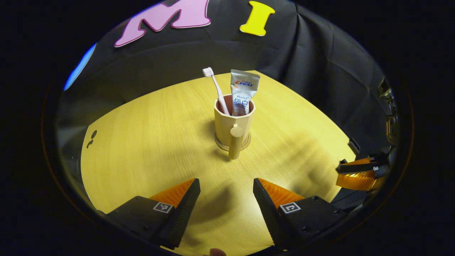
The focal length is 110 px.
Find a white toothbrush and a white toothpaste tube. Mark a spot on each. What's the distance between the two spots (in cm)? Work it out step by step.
White toothbrush: pixel (207, 70), depth ≈ 17.9 cm
White toothpaste tube: pixel (244, 79), depth ≈ 17.5 cm
Offset across the image ≈ 6.9 cm
Depth offset = 17.9 - 17.5 = 0.4 cm
Distance = √(offset across the image² + depth offset²) = √(6.9² + 0.4²) = 6.9 cm
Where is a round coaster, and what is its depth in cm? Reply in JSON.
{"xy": [245, 143], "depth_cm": 26.7}
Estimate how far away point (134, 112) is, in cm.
33.4
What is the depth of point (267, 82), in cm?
49.0
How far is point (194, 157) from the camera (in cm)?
24.2
